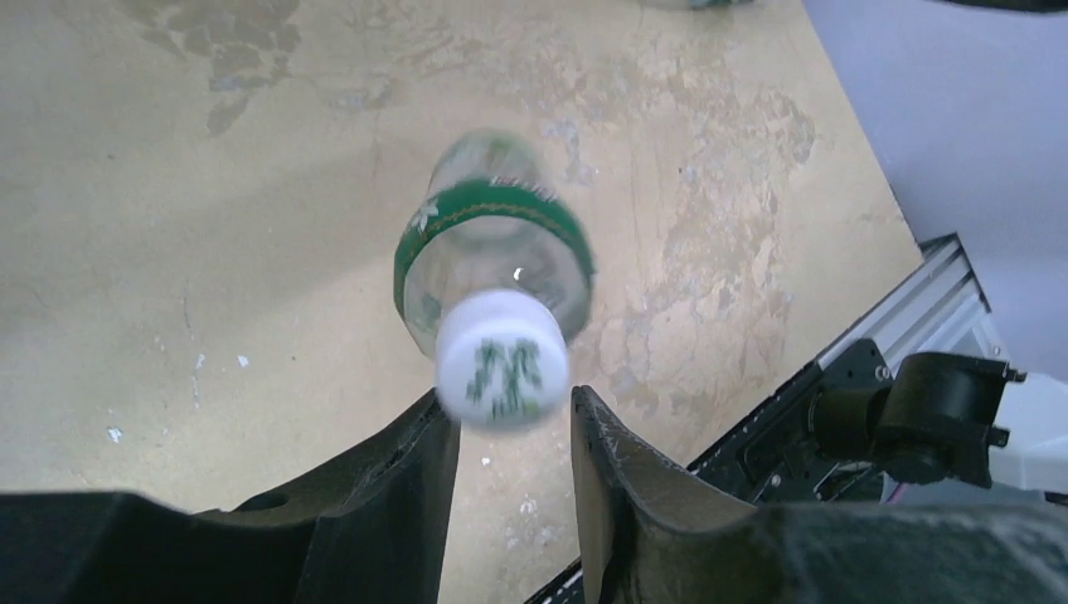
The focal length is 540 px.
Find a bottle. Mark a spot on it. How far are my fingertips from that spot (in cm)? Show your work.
Where the fingertips would meet: pixel (514, 395), depth ≈ 14.8 cm
Bottle: pixel (495, 258), depth ≈ 14.0 cm
Forward = object depth − fingertip depth = 14.0 − 14.8 = -0.8 cm
Right of the fingertips ≈ -0.5 cm
Down from the fingertips ≈ -3.7 cm
Distance = √(forward² + right² + down²) = √((-0.8)² + (-0.5)² + (-3.7)²) = 3.8 cm
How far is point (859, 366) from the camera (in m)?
0.510
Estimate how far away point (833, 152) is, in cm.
55.3
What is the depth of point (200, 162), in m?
0.325
